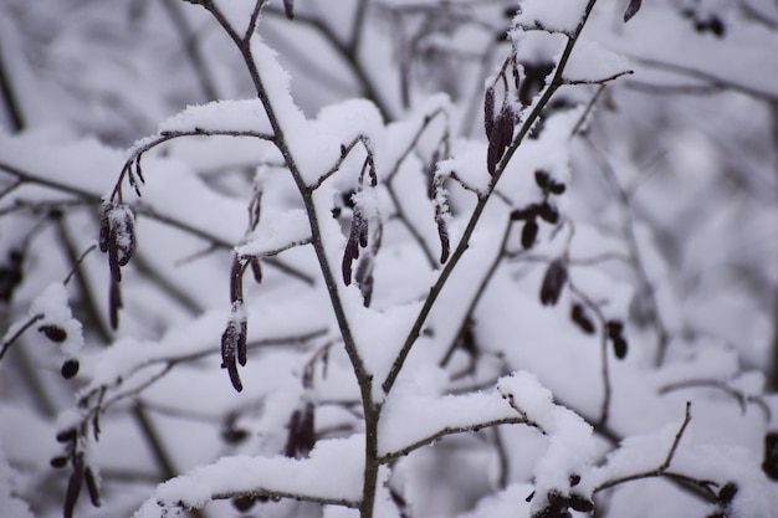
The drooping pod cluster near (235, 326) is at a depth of thirty-two centimetres.
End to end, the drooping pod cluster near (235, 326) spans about six centimetres.
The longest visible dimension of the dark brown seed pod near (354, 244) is three centimetres.
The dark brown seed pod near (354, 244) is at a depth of thirty centimetres.
